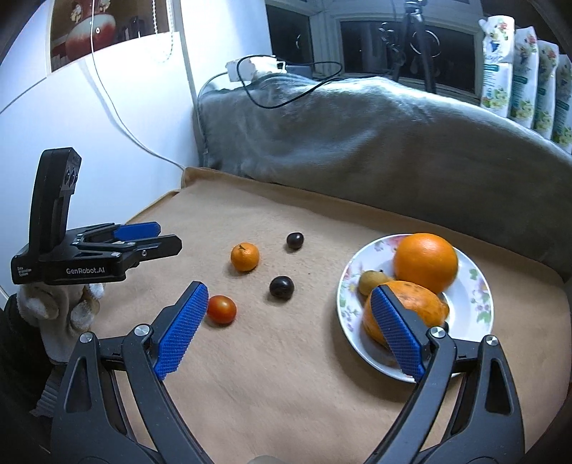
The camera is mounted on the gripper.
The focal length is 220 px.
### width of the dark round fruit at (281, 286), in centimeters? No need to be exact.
3 cm

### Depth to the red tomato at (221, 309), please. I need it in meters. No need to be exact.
0.21 m

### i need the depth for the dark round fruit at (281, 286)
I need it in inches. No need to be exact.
9 in

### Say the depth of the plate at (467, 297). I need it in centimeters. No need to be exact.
17 cm

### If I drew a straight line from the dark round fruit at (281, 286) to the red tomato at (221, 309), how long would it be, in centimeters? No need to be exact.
7 cm

